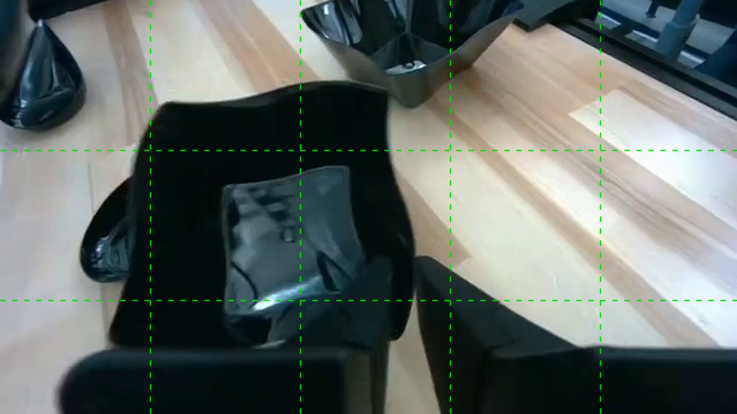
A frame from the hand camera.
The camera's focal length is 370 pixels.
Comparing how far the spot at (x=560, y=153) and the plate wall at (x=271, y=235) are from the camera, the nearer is the plate wall at (x=271, y=235).
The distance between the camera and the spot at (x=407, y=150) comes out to 17.8 cm.
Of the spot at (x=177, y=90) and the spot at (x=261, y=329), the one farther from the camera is the spot at (x=177, y=90).
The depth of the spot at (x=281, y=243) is 11.7 cm.
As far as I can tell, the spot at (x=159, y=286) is 11.2 cm from the camera.
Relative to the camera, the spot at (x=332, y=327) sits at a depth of 6.5 cm.
